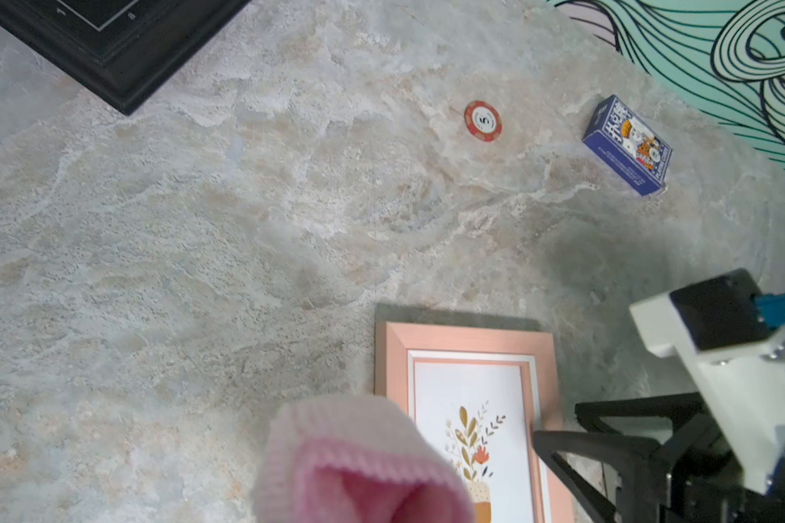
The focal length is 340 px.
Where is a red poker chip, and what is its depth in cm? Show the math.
Position in the image: (483, 120)
Endpoints: (468, 106), (497, 135)
Span in pixels = sqrt((497 - 468)**2 + (135 - 106)**2) = 41 px
True span ~ 3.9 cm
Depth = focal length * true span / span in pixels = 340 * 3.9 / 41 = 32.3 cm
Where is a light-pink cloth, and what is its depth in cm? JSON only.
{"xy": [362, 502], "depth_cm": 7.2}
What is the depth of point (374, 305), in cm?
25.2
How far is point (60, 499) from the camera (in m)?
0.180
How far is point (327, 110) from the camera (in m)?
0.280
